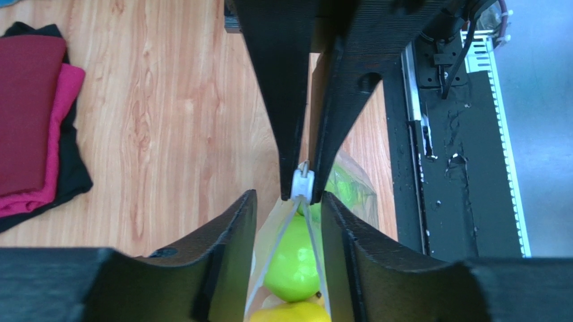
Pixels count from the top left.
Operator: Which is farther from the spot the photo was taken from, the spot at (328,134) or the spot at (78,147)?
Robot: the spot at (78,147)
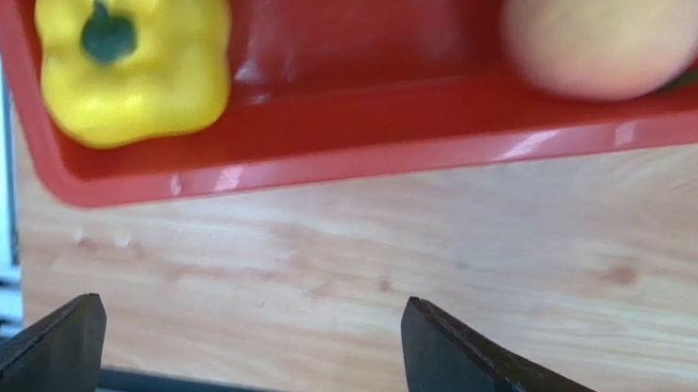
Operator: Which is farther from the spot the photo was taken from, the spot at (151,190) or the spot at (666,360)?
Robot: the spot at (666,360)
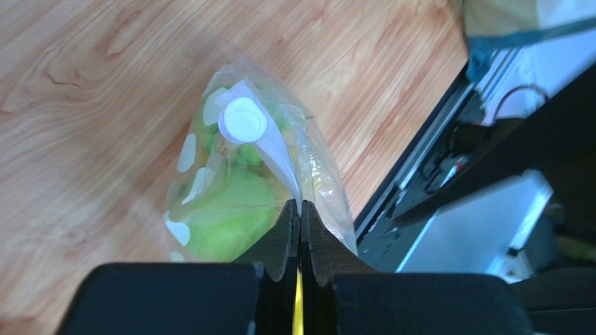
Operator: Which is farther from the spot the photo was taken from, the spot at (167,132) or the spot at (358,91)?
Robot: the spot at (358,91)
